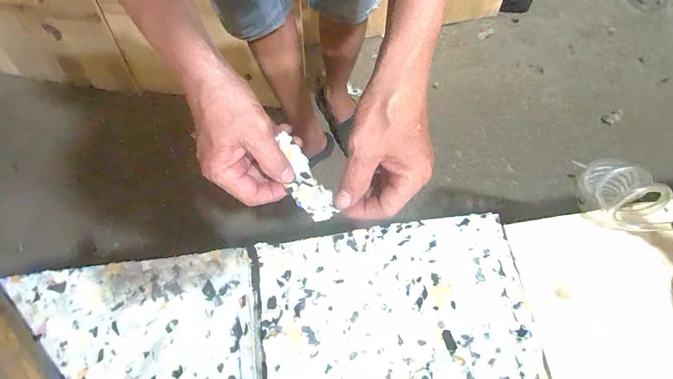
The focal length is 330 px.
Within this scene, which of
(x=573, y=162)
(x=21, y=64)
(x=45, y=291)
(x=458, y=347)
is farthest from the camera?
(x=21, y=64)

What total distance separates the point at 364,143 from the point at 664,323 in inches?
14.16

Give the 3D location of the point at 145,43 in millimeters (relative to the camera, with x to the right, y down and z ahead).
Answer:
(-504, -384, 876)

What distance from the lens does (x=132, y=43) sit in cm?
88.8

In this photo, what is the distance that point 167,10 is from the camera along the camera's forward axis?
0.820 feet

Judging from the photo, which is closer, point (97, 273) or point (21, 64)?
point (97, 273)

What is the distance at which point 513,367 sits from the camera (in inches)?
10.56

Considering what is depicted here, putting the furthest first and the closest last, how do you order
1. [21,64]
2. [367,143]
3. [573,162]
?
[21,64]
[573,162]
[367,143]

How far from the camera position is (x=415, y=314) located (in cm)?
28.7

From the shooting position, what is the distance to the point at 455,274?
292 millimetres

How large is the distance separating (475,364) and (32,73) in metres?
1.403

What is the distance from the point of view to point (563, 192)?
2.794ft

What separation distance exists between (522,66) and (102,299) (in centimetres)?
115.4

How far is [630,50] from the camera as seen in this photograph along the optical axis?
3.296 ft

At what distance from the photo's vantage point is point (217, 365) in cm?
28.3

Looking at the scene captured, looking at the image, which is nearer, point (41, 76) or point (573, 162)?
point (573, 162)

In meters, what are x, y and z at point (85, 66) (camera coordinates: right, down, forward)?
(-0.742, -0.365, 0.983)

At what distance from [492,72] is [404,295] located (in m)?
0.940

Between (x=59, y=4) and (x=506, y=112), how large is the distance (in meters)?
1.215

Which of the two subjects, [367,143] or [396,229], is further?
[396,229]

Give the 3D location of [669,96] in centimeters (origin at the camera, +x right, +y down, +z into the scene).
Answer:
(96.1, -26.7, 95.9)

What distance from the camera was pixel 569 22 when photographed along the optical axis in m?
1.041
